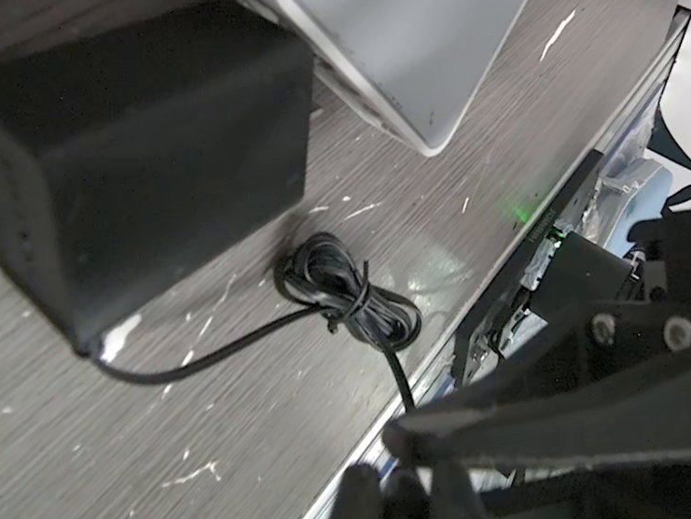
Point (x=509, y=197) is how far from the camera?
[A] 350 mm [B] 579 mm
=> [A]
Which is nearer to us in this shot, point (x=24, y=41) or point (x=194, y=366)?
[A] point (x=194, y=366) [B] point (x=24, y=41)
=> [B]
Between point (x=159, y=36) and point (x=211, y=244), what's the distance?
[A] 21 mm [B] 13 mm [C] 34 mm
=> [C]
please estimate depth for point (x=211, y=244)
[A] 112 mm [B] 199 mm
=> [A]
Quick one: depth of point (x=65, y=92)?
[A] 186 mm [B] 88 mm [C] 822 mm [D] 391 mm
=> [B]
